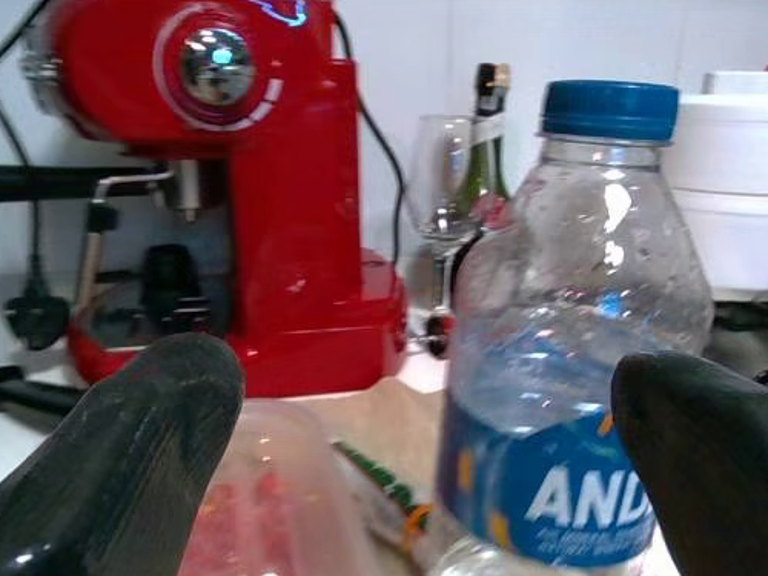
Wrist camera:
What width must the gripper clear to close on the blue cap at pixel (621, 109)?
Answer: 12 mm
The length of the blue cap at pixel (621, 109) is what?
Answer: 29 mm
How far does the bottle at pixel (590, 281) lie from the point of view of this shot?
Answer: 144 mm
